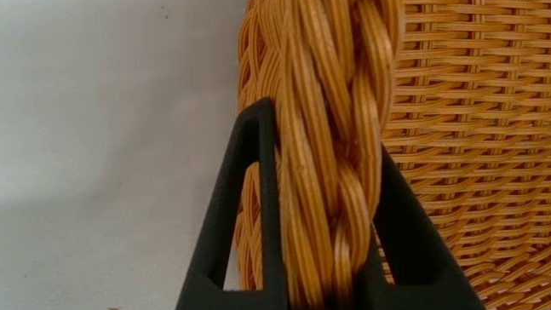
Q1. Report the depth value at the basket at (x=342, y=40). Not visible? Then just say "not visible".
A1. 7.5 cm

Q2. How far away from the viewer does the surface at (x=456, y=175) sit?
A2. 18.5 cm

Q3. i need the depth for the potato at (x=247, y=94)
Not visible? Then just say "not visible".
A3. not visible

